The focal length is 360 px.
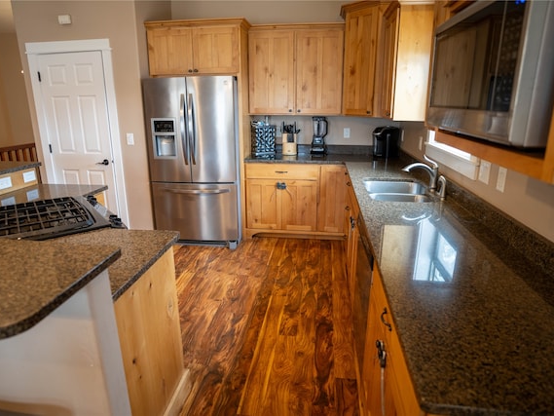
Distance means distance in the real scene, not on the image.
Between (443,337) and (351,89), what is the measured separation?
10.3 feet

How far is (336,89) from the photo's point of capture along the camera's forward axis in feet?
12.4

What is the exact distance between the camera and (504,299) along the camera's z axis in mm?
1070

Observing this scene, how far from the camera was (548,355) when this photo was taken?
825 mm

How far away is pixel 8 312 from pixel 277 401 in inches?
59.3

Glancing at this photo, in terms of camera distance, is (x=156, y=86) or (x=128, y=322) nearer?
(x=128, y=322)

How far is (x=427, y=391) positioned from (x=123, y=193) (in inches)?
148

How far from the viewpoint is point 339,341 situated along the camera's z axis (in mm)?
2307

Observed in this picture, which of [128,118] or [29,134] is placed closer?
[128,118]

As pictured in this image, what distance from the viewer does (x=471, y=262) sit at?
133cm

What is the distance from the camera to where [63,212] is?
1834 mm

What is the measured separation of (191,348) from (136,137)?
2357mm

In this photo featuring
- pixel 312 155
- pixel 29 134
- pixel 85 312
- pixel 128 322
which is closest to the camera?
pixel 85 312

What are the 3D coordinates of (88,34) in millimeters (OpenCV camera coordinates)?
(-1843, -1691, 3531)

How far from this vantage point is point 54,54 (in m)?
3.61

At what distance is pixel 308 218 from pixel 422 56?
1.94 meters

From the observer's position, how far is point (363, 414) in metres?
1.61

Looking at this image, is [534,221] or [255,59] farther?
[255,59]

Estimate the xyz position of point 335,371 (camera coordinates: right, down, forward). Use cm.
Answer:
(33, 92, 205)

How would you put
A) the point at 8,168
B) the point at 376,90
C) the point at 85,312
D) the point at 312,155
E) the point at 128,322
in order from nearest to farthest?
the point at 85,312 → the point at 128,322 → the point at 8,168 → the point at 376,90 → the point at 312,155

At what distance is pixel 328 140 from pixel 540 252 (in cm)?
312

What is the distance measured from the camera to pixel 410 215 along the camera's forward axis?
1885 millimetres

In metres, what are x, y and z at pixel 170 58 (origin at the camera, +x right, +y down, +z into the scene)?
(-1.06, -1.49, 3.63)
